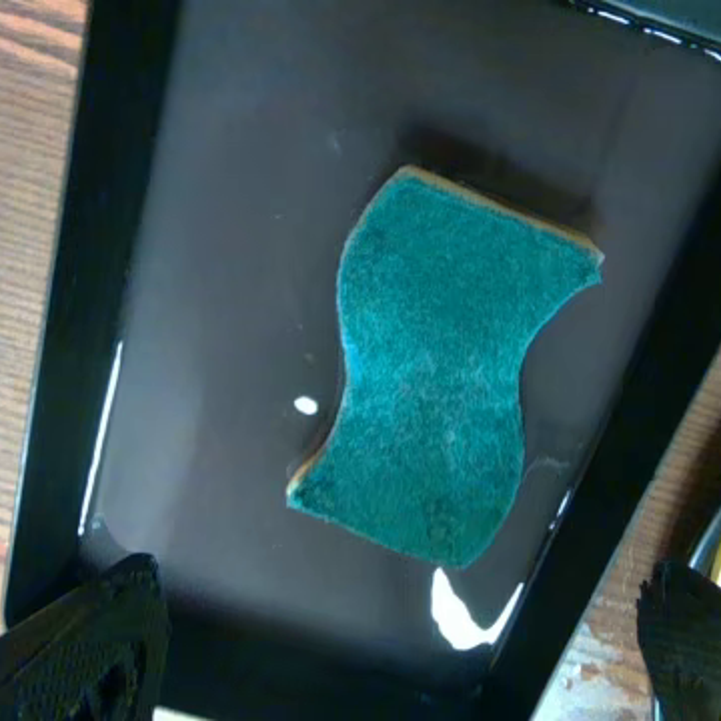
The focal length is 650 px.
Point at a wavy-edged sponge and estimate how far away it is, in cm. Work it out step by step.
Position in the image: (439, 371)
Edges: (365, 538), (496, 202)
Apparent size = √((496 - 365)² + (538 - 202)²) = 361 px
Physical size ≈ 11.6 cm
Distance from the camera = focal length × physical size / apparent size = 650 × 11.6 / 361 = 20.9 cm
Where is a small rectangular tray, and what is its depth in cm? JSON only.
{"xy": [87, 301], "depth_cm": 20.7}
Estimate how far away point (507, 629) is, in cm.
26.0
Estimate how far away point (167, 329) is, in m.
0.229
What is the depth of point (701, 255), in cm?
20.6
